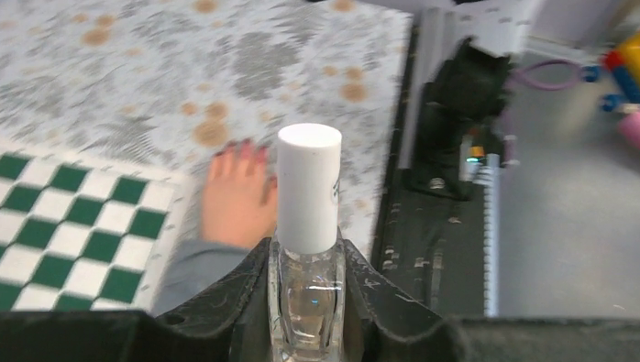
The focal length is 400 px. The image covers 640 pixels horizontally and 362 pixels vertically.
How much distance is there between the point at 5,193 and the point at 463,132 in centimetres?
56.1

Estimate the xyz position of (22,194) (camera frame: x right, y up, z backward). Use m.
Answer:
(-0.346, -0.016, -0.447)

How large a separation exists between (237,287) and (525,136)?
599mm

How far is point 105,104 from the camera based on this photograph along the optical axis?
21.04 inches

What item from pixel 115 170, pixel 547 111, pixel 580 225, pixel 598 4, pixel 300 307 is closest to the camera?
pixel 300 307

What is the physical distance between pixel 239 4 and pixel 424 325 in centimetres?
71.6

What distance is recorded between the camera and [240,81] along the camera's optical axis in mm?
587

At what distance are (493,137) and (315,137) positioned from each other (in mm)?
554

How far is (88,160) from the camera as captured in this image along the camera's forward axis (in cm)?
48.2

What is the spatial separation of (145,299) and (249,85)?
33.1cm

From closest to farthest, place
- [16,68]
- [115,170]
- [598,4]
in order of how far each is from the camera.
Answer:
[115,170] → [16,68] → [598,4]

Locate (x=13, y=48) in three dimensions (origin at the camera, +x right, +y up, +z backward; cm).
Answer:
(-45.2, 19.6, -57.5)

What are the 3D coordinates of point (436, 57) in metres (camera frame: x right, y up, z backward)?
(0.190, 0.201, -0.653)

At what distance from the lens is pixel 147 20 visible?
2.097 feet

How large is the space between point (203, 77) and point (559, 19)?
0.622 m

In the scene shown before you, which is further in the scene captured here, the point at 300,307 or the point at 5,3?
the point at 5,3

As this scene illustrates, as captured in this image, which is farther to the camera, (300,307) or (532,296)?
(532,296)

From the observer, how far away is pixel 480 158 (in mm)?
561

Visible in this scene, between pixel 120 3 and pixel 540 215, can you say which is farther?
pixel 120 3

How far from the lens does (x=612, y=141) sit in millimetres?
602

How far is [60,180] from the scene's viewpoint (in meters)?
0.464

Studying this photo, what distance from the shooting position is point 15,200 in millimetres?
442

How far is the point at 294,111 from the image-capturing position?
0.566 m
